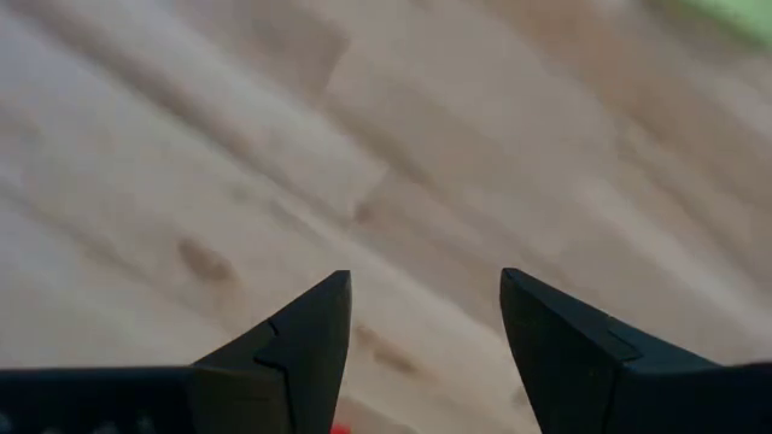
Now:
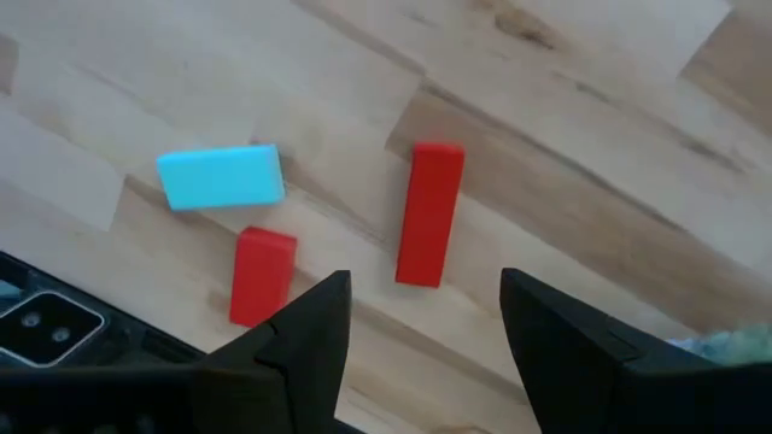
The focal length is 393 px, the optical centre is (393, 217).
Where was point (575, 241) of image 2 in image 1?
out of view
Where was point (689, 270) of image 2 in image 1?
out of view
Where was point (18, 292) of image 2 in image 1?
out of view
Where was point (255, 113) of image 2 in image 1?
hidden
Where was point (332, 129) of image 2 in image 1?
hidden
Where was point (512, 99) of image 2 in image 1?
[388, 405]
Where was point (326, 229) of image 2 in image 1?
out of view
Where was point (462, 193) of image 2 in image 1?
out of view
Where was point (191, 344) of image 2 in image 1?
out of view
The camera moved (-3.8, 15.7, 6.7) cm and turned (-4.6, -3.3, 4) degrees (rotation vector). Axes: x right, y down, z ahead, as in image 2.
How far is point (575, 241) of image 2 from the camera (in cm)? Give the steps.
Same point in image 1: out of view, so can't triangulate
Estimated depth ≈ 21.1 cm
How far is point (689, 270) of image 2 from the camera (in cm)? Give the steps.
Same point in image 1: out of view, so can't triangulate
Estimated depth ≈ 21.1 cm
